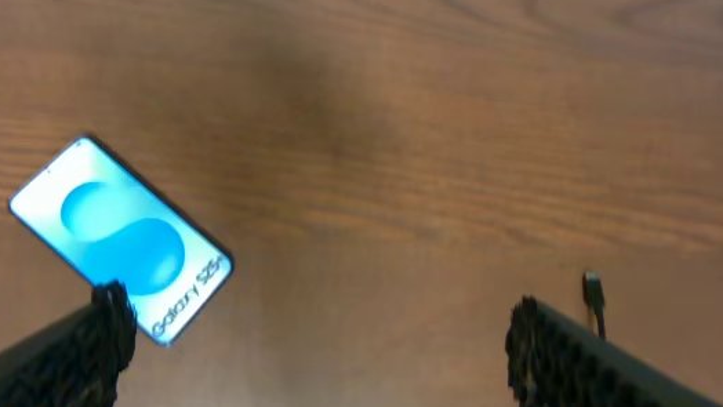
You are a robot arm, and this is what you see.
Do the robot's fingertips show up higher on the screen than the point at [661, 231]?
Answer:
No.
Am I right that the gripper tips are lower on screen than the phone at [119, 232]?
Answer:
Yes.
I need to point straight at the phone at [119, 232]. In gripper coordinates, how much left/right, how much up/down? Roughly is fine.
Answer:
Go 15 centimetres left and 11 centimetres down.
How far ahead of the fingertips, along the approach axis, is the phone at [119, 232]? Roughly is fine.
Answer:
It's 20 centimetres.
